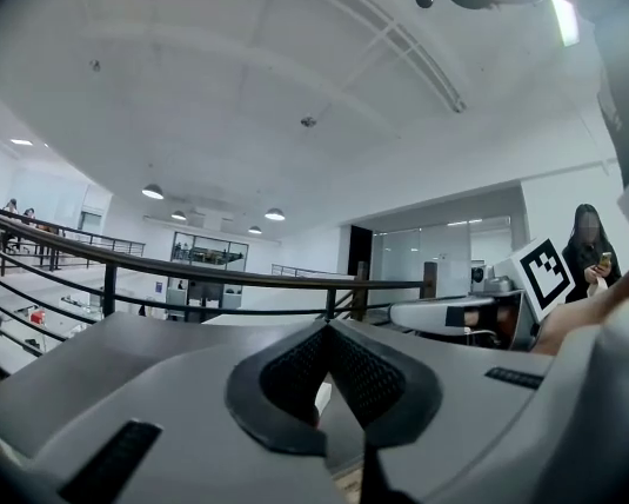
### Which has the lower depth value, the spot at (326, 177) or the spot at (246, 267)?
Closer: the spot at (326, 177)

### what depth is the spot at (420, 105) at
6.3ft.

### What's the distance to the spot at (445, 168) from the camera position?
It's about 6.3ft away.

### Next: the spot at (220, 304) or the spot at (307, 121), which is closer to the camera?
It's the spot at (307, 121).

